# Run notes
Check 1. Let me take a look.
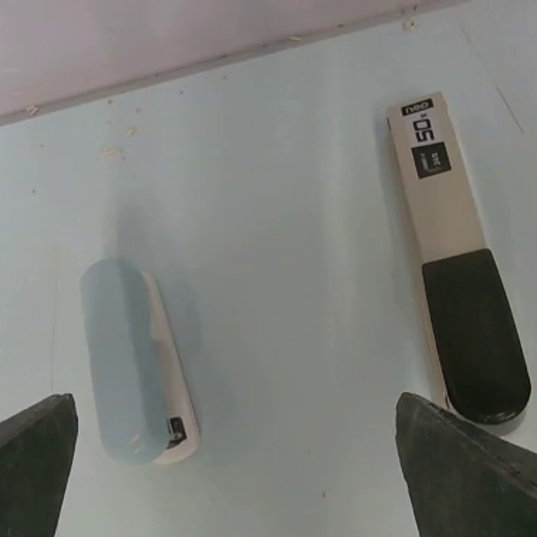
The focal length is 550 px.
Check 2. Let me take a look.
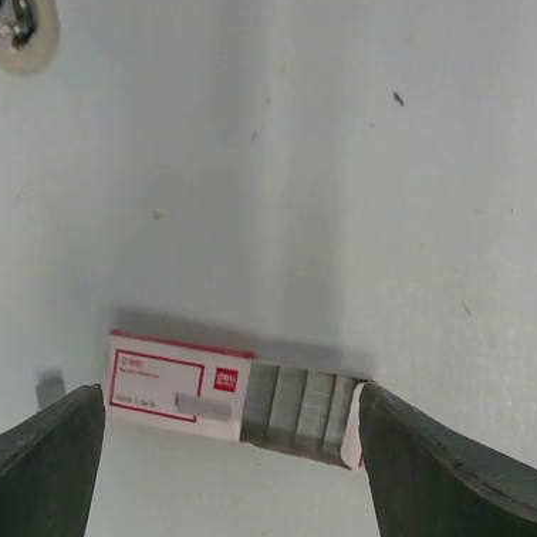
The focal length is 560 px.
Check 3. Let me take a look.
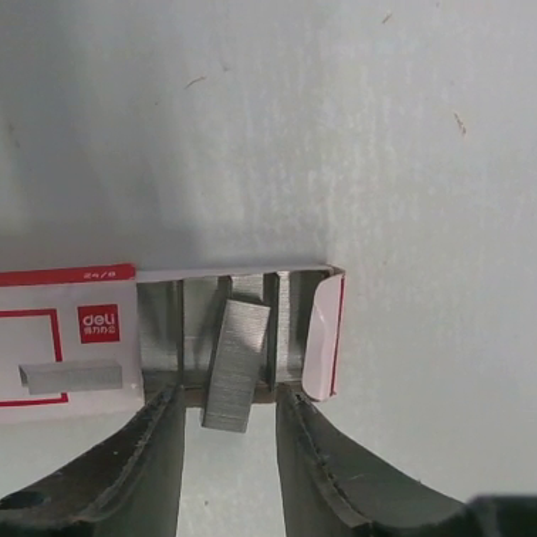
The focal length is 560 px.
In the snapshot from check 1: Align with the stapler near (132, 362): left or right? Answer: left
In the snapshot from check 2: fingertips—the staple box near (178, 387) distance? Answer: 10.1 centimetres
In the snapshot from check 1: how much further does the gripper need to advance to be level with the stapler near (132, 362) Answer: 7.8 centimetres
